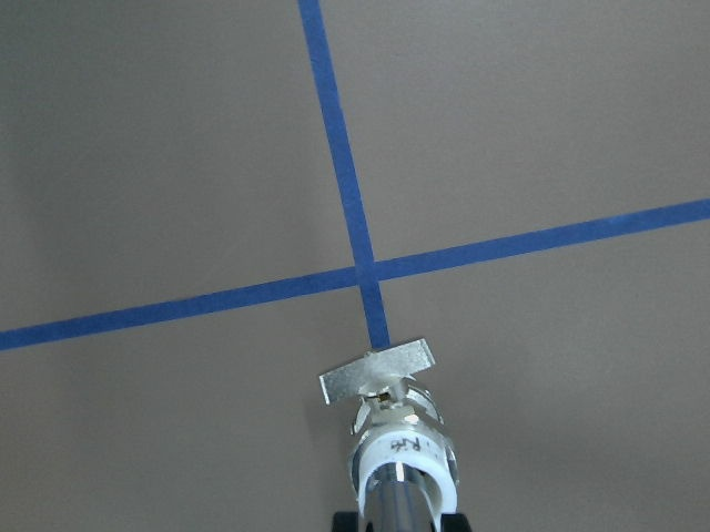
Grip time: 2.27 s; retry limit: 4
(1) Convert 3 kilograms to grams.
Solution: 3 kilograms is 3000 grams.
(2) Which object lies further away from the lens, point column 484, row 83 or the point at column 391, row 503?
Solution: point column 484, row 83
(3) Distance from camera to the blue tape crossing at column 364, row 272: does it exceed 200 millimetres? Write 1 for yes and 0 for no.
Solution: 1
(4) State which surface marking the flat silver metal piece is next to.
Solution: The flat silver metal piece is next to the end of a blue line.
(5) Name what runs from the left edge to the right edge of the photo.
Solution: A strip of blue tape
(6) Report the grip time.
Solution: The grip time is 2.27 s.
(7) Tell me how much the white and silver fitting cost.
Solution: I can't tell the price of the fitting from a photo.
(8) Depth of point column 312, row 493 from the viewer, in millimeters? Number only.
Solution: 272
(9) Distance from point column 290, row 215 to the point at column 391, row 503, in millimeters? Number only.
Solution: 146
